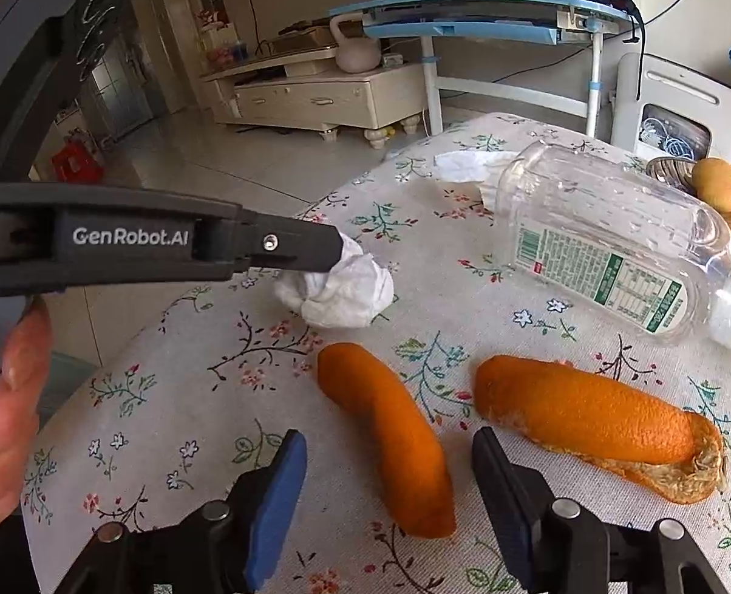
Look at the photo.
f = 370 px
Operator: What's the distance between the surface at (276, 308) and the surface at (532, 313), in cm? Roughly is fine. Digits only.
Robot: 12
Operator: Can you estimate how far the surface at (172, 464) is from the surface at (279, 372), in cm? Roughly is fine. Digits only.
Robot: 6
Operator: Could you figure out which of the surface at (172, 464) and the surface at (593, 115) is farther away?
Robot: surface at (593, 115)
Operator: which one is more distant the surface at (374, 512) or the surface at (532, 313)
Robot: surface at (532, 313)
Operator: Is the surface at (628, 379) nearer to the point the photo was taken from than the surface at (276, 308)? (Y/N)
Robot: Y.
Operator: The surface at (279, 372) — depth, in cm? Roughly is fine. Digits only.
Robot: 15
